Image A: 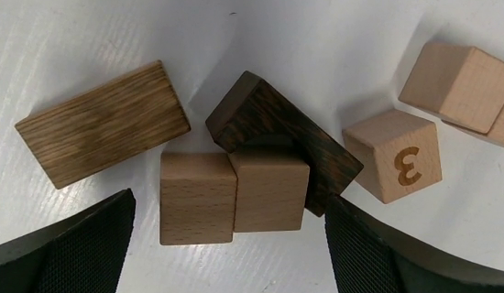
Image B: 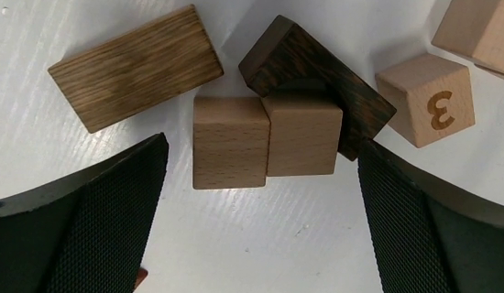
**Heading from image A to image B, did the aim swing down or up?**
Down

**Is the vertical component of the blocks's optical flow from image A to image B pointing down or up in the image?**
Up

